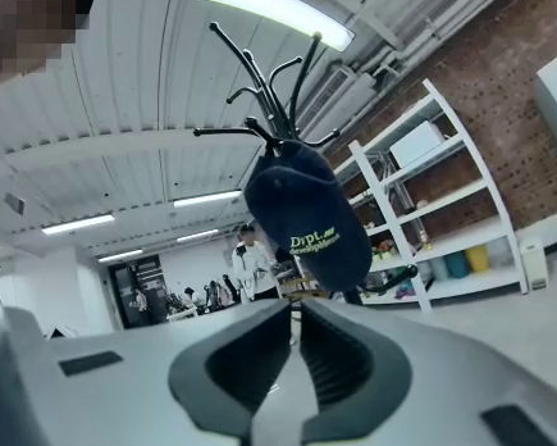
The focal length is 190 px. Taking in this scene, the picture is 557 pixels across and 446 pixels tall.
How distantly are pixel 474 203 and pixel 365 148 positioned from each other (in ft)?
4.452

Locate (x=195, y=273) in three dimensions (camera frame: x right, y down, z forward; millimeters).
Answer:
(-2278, 1402, 5135)

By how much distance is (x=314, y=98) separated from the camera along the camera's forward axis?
198.3 cm

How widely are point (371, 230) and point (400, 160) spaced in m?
0.838

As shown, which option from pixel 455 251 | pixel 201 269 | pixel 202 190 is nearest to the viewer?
pixel 455 251

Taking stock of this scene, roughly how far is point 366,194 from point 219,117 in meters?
1.940

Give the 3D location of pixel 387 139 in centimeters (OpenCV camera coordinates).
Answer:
(112.3, -85.7, 170.2)

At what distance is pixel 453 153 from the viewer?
1517 mm

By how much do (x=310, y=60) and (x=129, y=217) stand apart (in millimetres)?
4523

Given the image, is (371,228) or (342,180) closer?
(371,228)

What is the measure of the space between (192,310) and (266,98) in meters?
3.987

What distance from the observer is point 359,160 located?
191.8 cm

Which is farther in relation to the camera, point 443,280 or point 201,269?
point 201,269

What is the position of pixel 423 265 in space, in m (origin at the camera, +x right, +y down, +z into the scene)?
(1.668, 0.540, 1.906)

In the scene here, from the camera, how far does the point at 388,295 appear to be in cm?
208.9

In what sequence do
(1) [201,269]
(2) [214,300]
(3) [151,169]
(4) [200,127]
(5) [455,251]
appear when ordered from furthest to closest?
1. (1) [201,269]
2. (2) [214,300]
3. (3) [151,169]
4. (4) [200,127]
5. (5) [455,251]

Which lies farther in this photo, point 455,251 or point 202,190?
point 202,190

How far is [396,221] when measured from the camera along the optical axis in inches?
68.51

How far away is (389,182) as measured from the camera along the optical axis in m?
1.717

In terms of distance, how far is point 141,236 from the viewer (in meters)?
4.802

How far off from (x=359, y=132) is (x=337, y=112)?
49.6 centimetres

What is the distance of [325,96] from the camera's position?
6.455 ft

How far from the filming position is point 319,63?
1.617 meters
